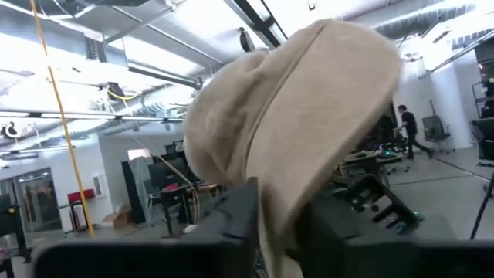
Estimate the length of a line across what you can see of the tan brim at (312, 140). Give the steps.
True size ~ 9.3 cm
Edge pixels: (264, 255), (360, 27)
Size in the image = sqrt((360 - 264)**2 + (255 - 27)**2) = 247 px
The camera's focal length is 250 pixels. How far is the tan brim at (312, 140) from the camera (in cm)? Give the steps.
Distance from the camera = focal length * true size / size in the image = 250 * 9.3 / 247 = 9.4 cm
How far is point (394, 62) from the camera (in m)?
0.08
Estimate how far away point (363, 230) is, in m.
0.06
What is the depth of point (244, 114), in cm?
12.1
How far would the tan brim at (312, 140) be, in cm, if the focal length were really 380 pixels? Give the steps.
Distance from the camera = focal length * true size / size in the image = 380 * 9.3 / 247 = 14.3 cm
